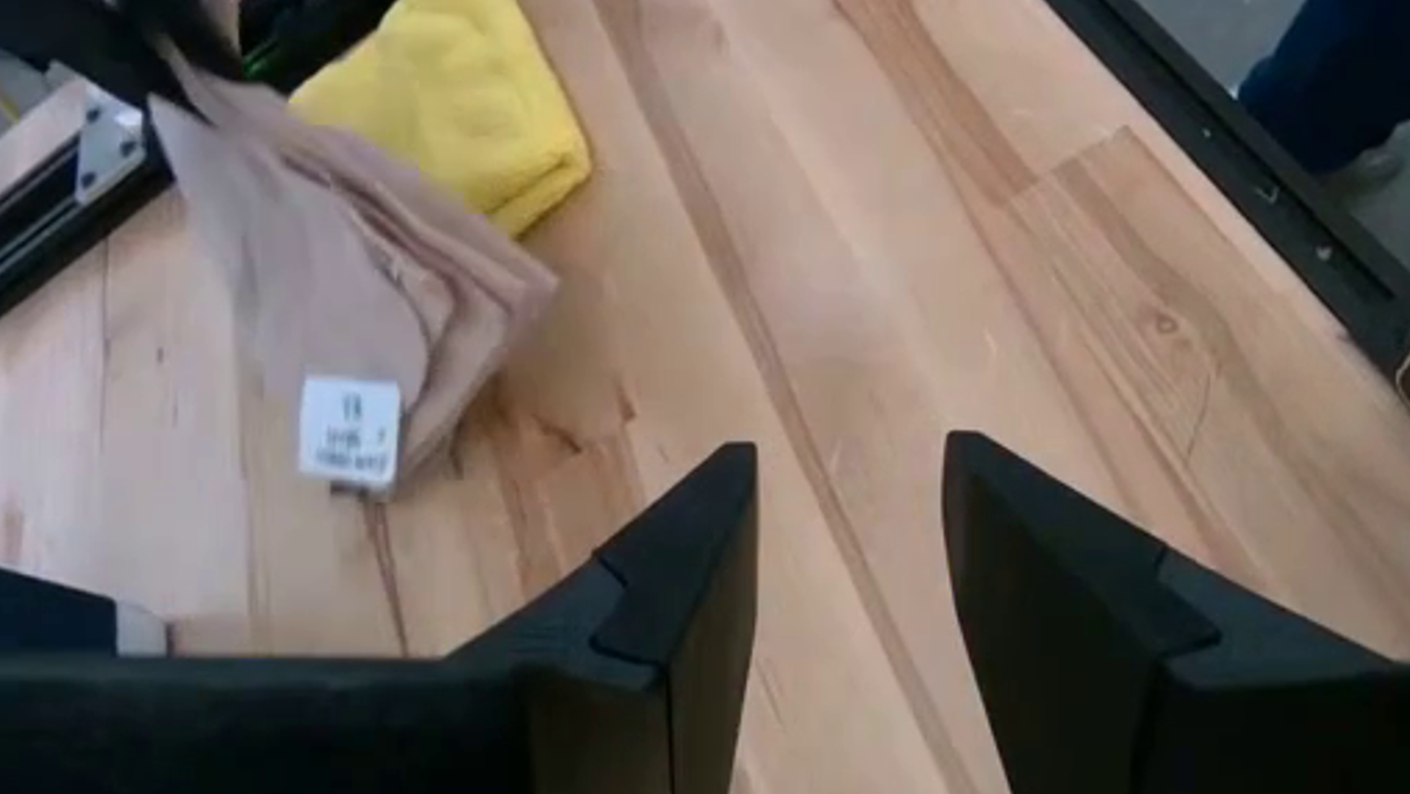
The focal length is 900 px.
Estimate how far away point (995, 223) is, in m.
0.27
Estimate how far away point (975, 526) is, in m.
0.09
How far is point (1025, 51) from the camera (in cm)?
29.2
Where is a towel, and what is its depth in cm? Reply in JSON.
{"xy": [445, 90], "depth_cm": 38.3}
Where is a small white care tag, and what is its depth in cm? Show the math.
Pixel: (351, 409)
Opposite edges: (344, 481), (353, 381)
Apparent size = √((353 - 344)² + (481 - 381)²) = 100 px
Real size ≈ 3.5 cm
Depth = focal length × real size / apparent size = 900 × 3.5 / 100 = 31.5 cm
